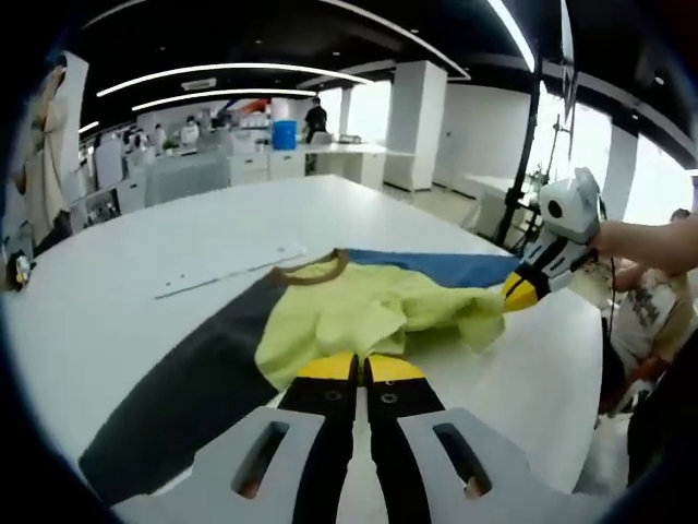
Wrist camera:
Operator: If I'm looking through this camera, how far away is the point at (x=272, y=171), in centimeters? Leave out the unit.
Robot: 213.4
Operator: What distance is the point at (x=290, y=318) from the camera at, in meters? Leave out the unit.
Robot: 0.283
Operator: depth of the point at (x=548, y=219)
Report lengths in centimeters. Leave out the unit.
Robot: 20.6
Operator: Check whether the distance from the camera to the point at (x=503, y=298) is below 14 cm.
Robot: no
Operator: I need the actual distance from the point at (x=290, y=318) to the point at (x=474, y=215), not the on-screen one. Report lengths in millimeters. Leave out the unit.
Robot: 2507
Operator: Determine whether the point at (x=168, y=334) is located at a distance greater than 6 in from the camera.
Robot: yes
